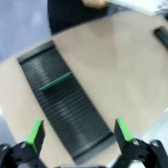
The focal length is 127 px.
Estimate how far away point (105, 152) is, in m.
0.437
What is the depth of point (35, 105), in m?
0.463
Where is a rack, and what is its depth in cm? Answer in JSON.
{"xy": [64, 104], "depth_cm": 46.2}
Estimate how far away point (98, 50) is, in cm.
57.0
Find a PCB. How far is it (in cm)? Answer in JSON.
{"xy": [56, 81], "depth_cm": 46.2}
